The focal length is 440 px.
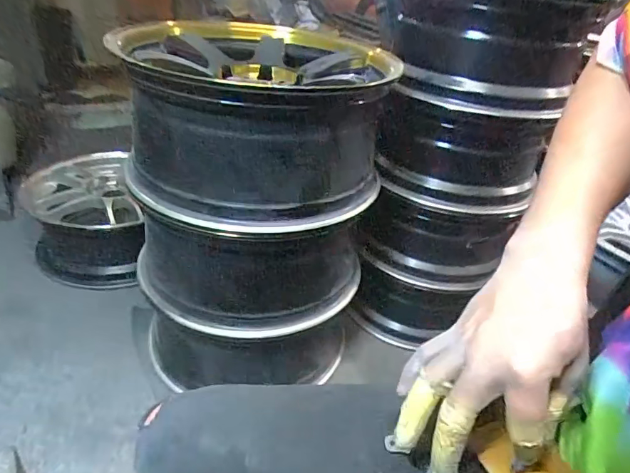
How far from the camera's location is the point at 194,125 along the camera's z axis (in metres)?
0.616

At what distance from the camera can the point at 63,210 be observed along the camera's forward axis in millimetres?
1079

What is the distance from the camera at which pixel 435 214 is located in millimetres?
905

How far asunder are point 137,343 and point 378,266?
1.868 feet

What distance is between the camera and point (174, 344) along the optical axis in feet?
2.893

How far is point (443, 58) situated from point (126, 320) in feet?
2.923

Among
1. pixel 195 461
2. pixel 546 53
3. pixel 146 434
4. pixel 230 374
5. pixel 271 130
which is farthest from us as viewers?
pixel 230 374

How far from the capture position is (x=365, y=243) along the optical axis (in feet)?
3.221

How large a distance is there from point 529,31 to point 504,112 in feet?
0.436

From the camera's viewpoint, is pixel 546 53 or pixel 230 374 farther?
pixel 230 374

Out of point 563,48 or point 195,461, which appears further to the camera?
point 563,48

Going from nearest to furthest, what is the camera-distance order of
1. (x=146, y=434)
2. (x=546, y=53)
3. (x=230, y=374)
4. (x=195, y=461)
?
1. (x=195, y=461)
2. (x=146, y=434)
3. (x=546, y=53)
4. (x=230, y=374)

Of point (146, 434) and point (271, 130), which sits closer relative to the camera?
point (146, 434)

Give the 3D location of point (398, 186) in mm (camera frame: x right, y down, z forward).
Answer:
(172, -102, 902)

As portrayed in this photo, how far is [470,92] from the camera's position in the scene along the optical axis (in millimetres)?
789

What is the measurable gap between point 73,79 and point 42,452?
167.1cm

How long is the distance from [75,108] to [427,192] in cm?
148.7

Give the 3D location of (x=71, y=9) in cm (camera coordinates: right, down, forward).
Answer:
(-113.7, -106.0, 203.8)

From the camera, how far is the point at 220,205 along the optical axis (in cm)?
65.1

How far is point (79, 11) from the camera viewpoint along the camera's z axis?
2.031 metres

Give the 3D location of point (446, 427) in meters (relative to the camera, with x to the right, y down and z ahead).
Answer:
(0.085, 0.124, 0.282)

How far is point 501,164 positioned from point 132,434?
0.885 meters

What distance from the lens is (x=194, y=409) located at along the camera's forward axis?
386 mm
